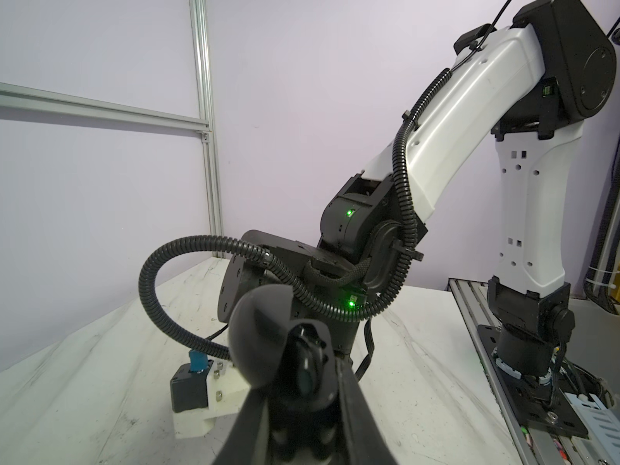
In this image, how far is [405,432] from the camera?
0.322m

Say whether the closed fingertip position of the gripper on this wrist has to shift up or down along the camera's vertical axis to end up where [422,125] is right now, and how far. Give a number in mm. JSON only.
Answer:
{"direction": "up", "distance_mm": 138}

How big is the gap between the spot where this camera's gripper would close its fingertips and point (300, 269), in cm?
11.6

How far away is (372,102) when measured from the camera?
0.669 meters

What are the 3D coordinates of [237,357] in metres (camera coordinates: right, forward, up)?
(-0.021, 0.077, -0.034)

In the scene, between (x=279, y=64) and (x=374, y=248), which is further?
(x=279, y=64)

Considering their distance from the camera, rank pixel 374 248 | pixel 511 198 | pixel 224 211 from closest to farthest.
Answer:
pixel 374 248 < pixel 511 198 < pixel 224 211

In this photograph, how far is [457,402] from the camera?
0.362 metres

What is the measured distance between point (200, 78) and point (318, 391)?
89.3cm

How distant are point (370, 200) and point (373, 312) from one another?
0.278 ft

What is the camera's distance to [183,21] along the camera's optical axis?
692mm

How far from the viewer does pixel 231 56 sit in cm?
74.2

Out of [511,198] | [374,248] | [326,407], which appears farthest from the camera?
[511,198]

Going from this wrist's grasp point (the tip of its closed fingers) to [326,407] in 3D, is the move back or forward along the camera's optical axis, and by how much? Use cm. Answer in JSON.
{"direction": "back", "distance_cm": 2.4}

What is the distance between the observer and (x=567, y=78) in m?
0.231

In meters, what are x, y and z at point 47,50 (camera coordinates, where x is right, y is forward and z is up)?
(-0.442, 0.431, 0.288)

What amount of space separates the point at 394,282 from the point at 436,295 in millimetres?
507

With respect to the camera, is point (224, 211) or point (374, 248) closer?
point (374, 248)

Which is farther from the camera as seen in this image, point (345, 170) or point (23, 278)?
point (345, 170)

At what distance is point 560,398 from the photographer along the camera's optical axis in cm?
36.2

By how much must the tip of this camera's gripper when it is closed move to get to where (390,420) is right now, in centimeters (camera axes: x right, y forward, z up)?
(10.4, 24.2, -17.5)

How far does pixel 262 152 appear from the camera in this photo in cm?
79.1

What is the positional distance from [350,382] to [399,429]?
0.327 meters

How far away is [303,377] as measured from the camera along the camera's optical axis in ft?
0.233

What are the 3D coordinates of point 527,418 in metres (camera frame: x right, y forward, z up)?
(0.275, 0.335, -0.219)

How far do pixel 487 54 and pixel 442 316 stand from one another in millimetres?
467

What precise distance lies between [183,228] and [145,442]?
55.1cm
